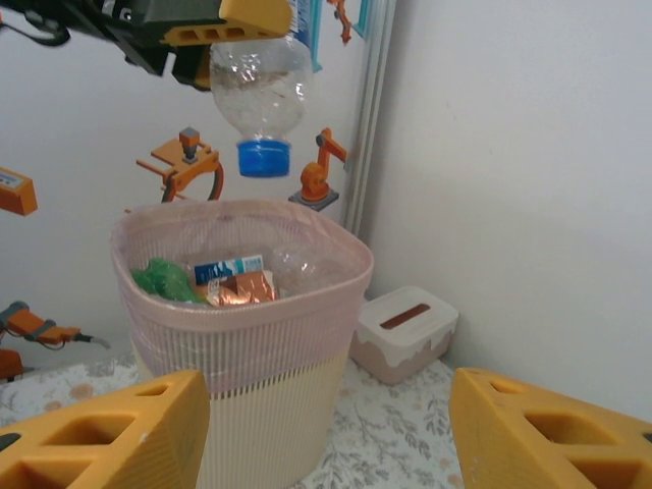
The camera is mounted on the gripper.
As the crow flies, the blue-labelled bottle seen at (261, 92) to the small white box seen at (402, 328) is 54.5 cm.
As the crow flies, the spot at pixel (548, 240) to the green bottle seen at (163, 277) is 53.7 cm.
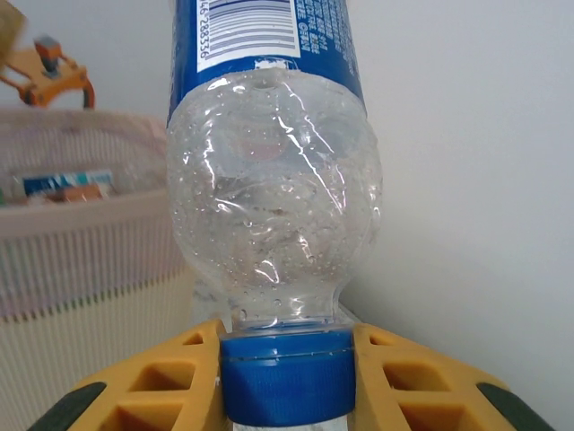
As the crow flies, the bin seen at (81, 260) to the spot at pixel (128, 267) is 3.9 cm.
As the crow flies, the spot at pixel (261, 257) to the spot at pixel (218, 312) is 54.7 cm.
